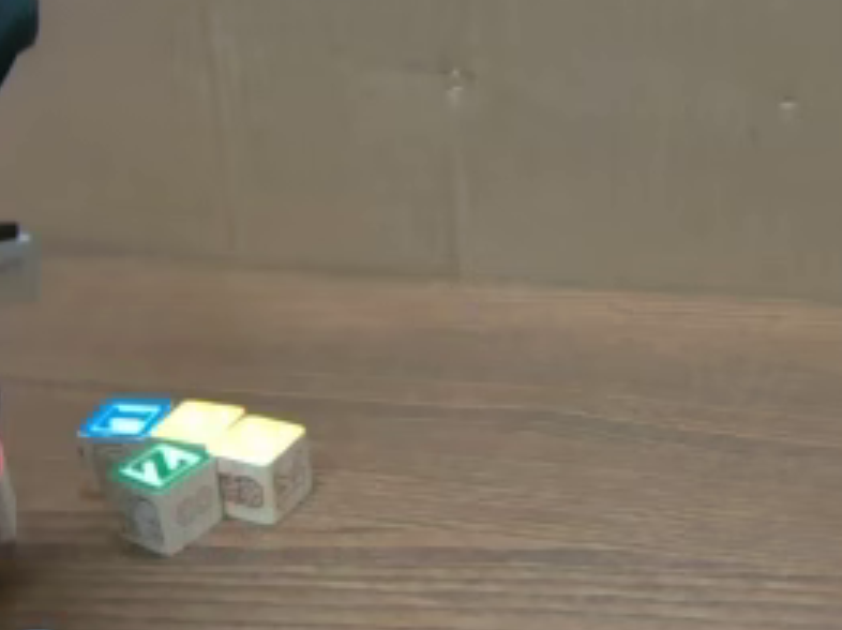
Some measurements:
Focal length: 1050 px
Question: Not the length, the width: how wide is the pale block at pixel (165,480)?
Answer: 1.5 inches.

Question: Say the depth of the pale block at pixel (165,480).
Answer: 15.7 inches.

